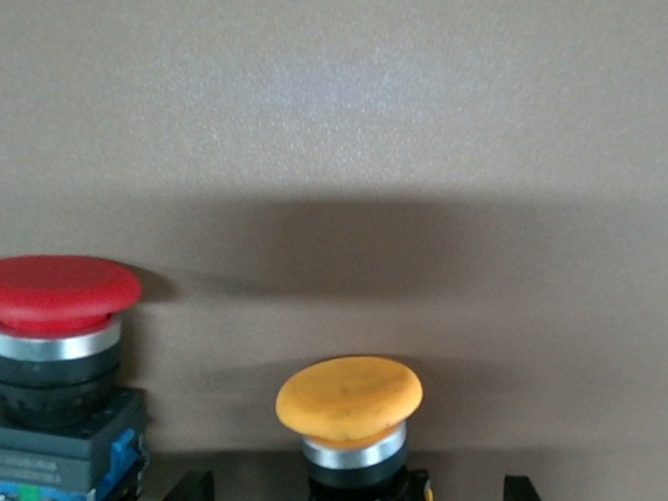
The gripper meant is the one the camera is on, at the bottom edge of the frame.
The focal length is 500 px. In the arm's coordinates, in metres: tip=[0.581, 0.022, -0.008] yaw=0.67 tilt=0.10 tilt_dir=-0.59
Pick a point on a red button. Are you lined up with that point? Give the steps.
Red button: at (37, 293)
Spot straight below the gripper: (363, 487)
Gap right in the image ≈ -0.072 m
Gap up in the image ≈ 0.074 m
Image right, in the arm's axes = (cos(yaw), sin(yaw)) = (cos(0.67), sin(0.67)) = (0.784, 0.621)
Image up, in the arm's axes = (-sin(yaw), cos(yaw)) = (-0.621, 0.784)
Move = gap right * image right + gap up * image up = -0.072 * (0.784, 0.621) + 0.074 * (-0.621, 0.784) = (-0.102, 0.013) m
Goal = tip + move = (0.581, 0.022) + (-0.102, 0.013) = (0.479, 0.035) m
Length of the move = sqrt((-0.102)^2 + 0.013^2) = 0.103 m
Lined up (within 0.02 m)? 0.103 >= 0.02, so no
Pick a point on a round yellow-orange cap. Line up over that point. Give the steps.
Round yellow-orange cap: at (343, 400)
Spot straight below the gripper: (363, 487)
Gap right in the image ≈ -0.004 m
Gap up in the image ≈ 0.044 m
Image right, in the arm's axes = (cos(yaw), sin(yaw)) = (cos(0.67), sin(0.67)) = (0.784, 0.621)
Image up, in the arm's axes = (-sin(yaw), cos(yaw)) = (-0.621, 0.784)
Move = gap right * image right + gap up * image up = -0.004 * (0.784, 0.621) + 0.044 * (-0.621, 0.784) = (-0.030, 0.032) m
Goal = tip + move = (0.581, 0.022) + (-0.030, 0.032) = (0.551, 0.054) m
Length of the move = sqrt((-0.030)^2 + 0.032^2) = 0.044 m
Lined up before the move (within 0.02 m)? 0.044 >= 0.02, so no
